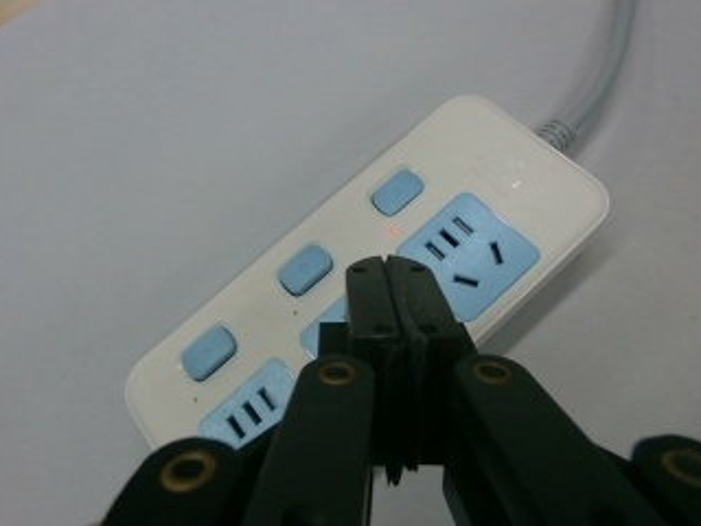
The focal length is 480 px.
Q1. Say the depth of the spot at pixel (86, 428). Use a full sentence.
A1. The depth of the spot at pixel (86, 428) is 18.6 cm.

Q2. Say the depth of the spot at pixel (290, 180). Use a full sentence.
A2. The depth of the spot at pixel (290, 180) is 21.4 cm.

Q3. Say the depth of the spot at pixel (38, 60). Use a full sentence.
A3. The depth of the spot at pixel (38, 60) is 27.0 cm.

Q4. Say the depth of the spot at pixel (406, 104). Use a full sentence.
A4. The depth of the spot at pixel (406, 104) is 22.0 cm.

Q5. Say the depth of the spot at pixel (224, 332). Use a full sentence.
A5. The depth of the spot at pixel (224, 332) is 15.7 cm.

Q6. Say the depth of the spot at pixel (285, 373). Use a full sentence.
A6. The depth of the spot at pixel (285, 373) is 15.1 cm.

